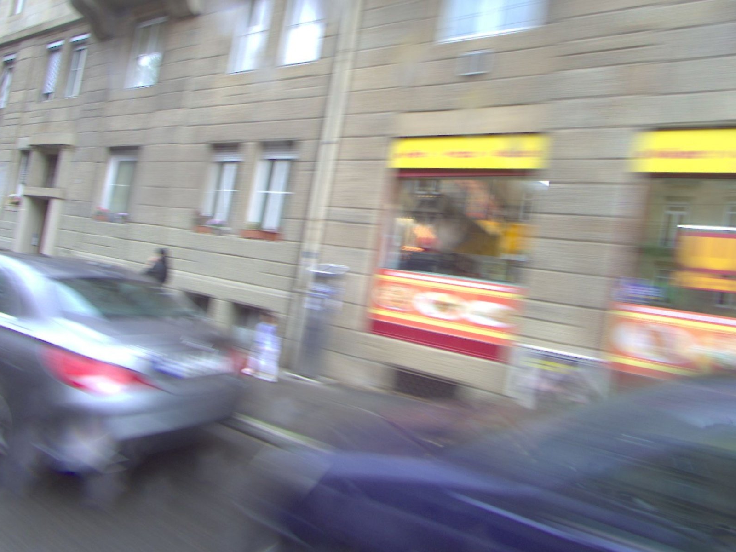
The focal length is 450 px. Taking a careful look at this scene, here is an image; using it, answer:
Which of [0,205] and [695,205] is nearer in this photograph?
[695,205]

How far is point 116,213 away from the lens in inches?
457

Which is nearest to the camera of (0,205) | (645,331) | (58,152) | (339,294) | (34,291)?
(34,291)

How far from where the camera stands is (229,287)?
27.9 ft

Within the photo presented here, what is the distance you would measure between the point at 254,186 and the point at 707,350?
7.40 metres

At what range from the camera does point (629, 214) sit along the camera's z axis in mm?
5411

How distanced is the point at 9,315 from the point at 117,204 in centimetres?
981

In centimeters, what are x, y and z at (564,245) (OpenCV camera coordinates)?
(245, -37, 575)

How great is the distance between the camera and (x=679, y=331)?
17.3 ft

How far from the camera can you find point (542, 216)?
19.4ft

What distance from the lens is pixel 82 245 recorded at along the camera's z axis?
37.2ft

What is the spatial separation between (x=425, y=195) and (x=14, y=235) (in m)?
12.7

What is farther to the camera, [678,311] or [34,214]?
[34,214]

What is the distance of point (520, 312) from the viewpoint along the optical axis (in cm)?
589

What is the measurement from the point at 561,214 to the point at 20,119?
16.1 meters

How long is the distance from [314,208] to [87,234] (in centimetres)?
711

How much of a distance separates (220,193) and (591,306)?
762 centimetres

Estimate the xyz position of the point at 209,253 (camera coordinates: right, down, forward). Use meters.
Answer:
(-3.16, -0.43, 8.98)

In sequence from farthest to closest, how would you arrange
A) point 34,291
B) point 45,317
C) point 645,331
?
point 645,331, point 34,291, point 45,317

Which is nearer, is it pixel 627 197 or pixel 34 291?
pixel 34 291

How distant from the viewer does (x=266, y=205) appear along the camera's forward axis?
30.1ft

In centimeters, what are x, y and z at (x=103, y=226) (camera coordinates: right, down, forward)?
(-650, -117, 1100)

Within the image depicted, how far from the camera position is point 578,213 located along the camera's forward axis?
5703 mm
